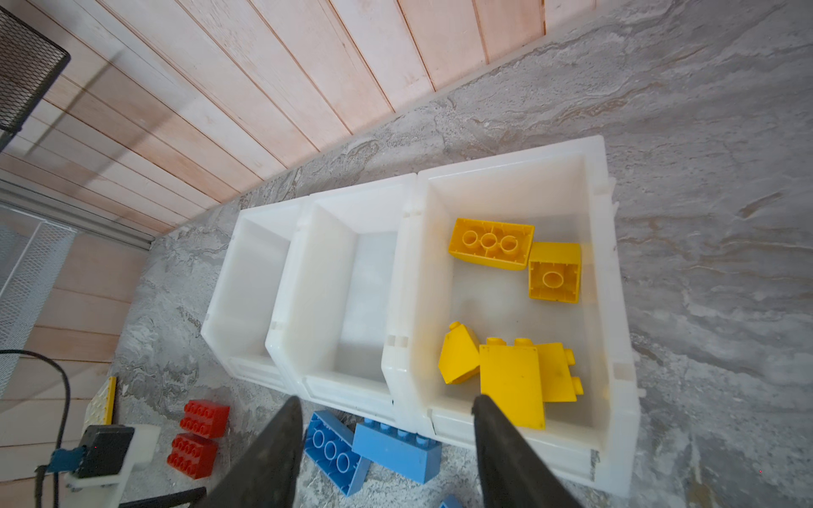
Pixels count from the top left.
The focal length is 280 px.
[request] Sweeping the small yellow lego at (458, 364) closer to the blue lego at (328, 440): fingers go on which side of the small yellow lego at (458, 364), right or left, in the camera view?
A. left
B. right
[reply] B
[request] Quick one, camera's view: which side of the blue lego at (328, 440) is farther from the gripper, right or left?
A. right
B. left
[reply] B
